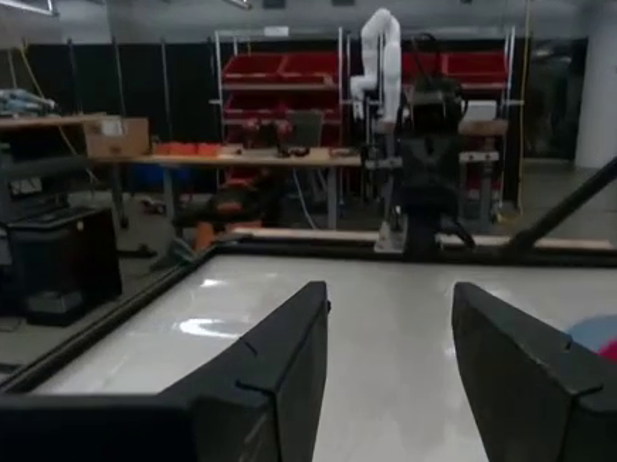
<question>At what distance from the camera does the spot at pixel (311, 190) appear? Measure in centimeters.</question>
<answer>347.8 cm.</answer>
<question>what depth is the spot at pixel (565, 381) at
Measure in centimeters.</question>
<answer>5.9 cm.</answer>
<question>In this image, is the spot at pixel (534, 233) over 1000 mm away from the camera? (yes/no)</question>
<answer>No.</answer>
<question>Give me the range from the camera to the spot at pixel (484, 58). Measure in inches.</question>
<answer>149.1 in.</answer>
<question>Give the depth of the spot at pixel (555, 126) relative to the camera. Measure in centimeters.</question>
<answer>448.1 cm.</answer>
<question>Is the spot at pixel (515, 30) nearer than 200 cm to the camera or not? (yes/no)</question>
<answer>No.</answer>
